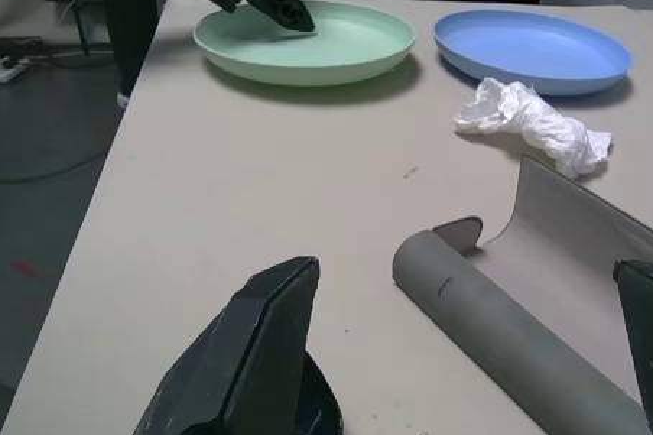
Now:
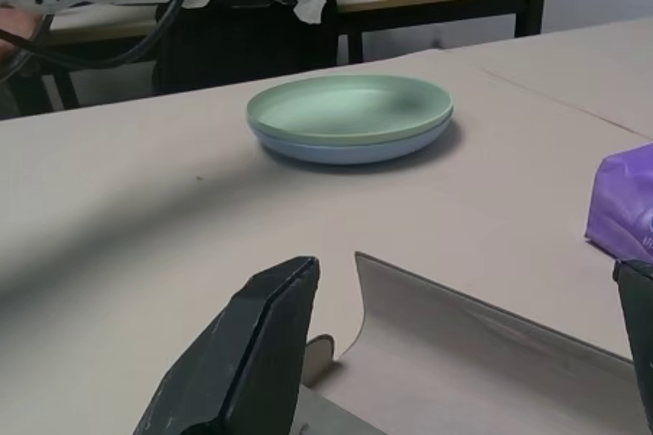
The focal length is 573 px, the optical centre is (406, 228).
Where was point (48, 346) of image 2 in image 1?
[245, 173]
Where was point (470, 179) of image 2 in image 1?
[633, 132]
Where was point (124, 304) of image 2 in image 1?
[307, 157]
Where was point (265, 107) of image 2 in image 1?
[449, 30]
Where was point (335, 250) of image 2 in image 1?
[493, 161]
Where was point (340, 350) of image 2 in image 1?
[484, 238]
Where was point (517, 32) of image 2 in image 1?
out of view
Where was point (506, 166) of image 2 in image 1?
out of view
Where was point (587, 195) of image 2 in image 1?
out of view
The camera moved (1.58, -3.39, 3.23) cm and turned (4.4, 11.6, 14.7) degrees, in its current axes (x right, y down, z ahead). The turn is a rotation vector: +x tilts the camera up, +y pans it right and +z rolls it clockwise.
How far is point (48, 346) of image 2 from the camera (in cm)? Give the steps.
Same point in image 1: (245, 173)
Lens distortion: small
With the camera's turn undone = (245, 173) rotated by (-4.4, -11.6, -14.7) degrees = (108, 276)
Disparity in y = 276 - 346 = -70 px
Pixels from centre = 276 - 228 = 48 px
Depth = (focal length * move down - pixels from centre * move ahead) / disparity = (573 * (-3.39) - 48 * 3.23) / (-70) = (-1942.47 - 155.04) / (-70) = -2097.51 / (-70) = 30.0 cm
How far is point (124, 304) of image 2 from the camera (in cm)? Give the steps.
Same point in image 1: (307, 157)
Lens distortion: small
With the camera's turn undone = (307, 157) rotated by (-4.4, -11.6, -14.7) degrees = (173, 242)
Disparity in y = 242 - 304 = -62 px
Pixels from centre = 242 - 228 = 14 px
Depth = (focal length * move down - pixels from centre * move ahead) / disparity = (573 * (-3.39) - 14 * 3.23) / (-62) = (-1942.47 - 45.22) / (-62) = -1987.69 / (-62) = 32.1 cm
